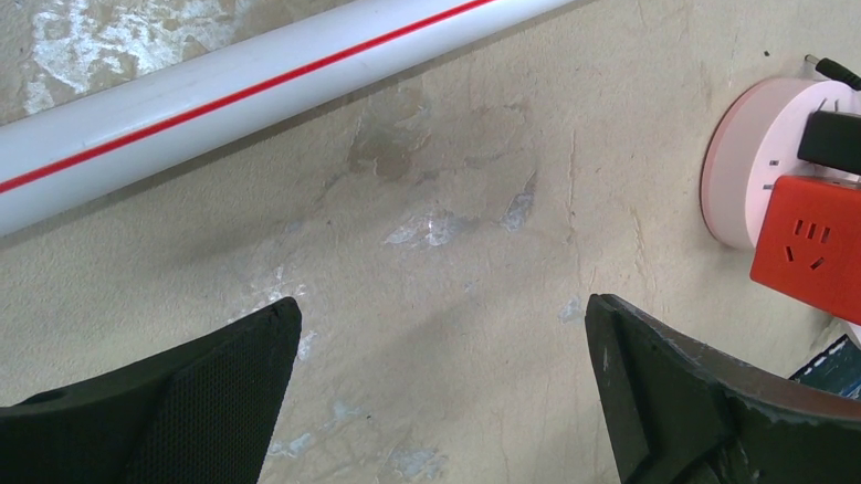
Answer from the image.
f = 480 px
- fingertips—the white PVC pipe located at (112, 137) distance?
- 4.0 inches
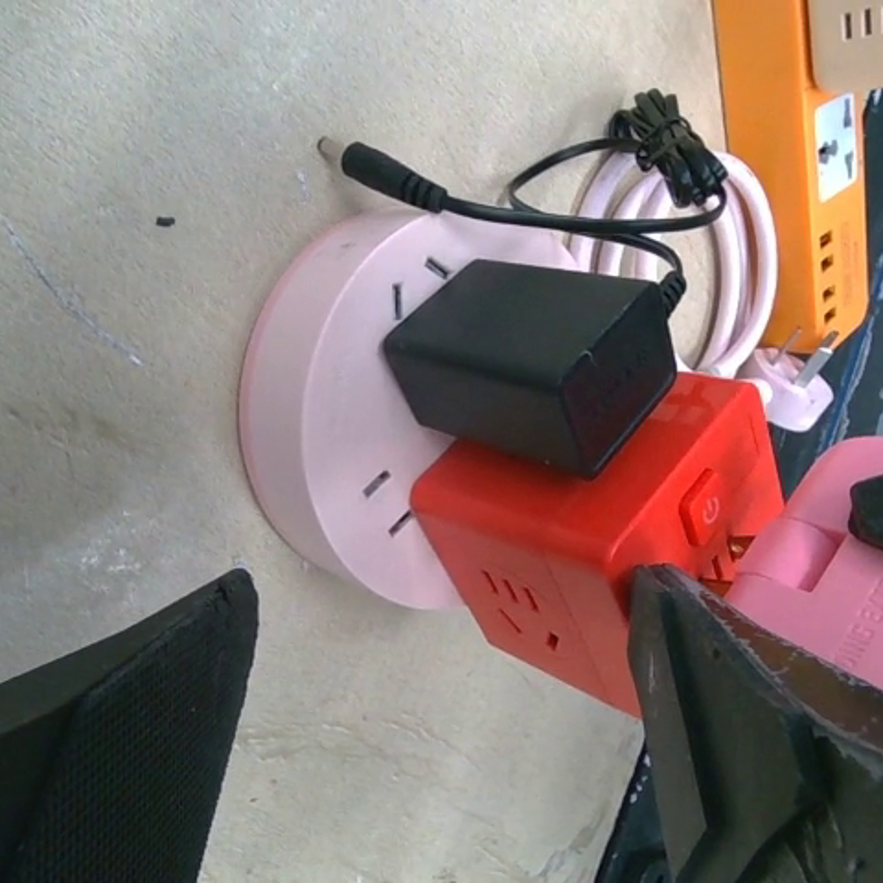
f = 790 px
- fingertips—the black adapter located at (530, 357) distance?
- 1.7 inches
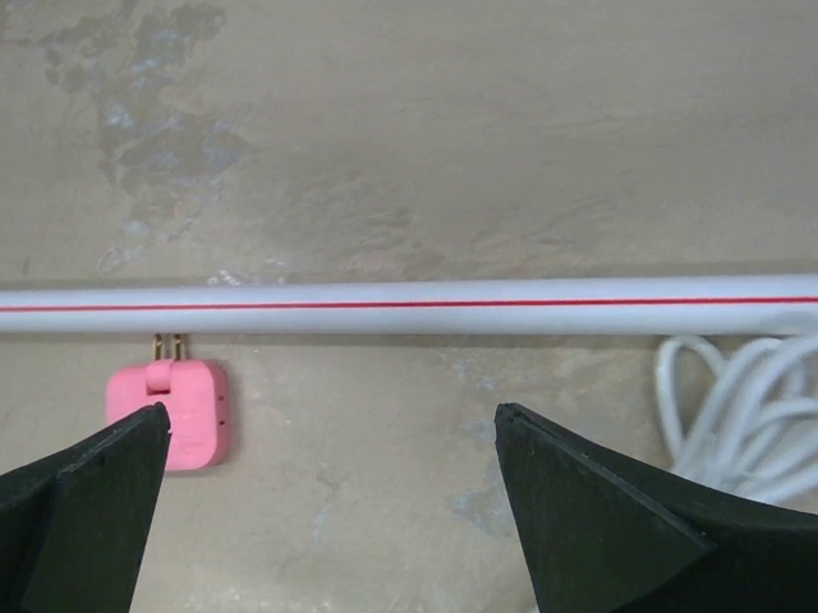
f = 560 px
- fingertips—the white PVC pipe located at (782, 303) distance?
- 7.5 inches
